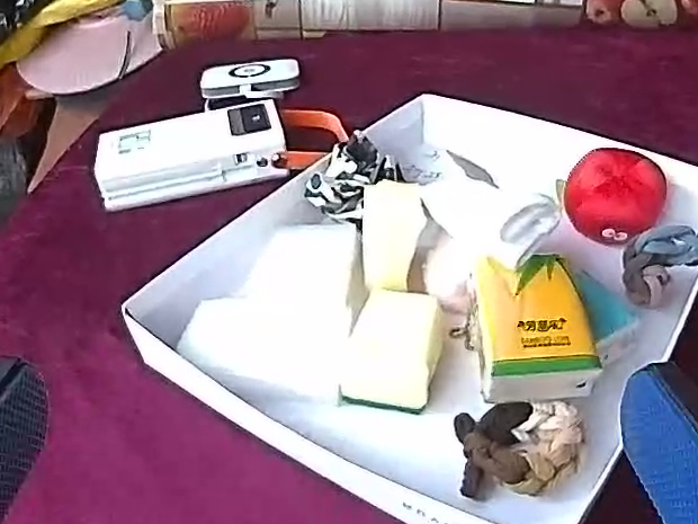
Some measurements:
width (the yellow sponge near (395,345)) - 4.6 centimetres
more distant: the red plush near (614,192) or the white tray near (401,462) - the red plush
camera depth of the yellow sponge near (395,345) - 33.5 centimetres
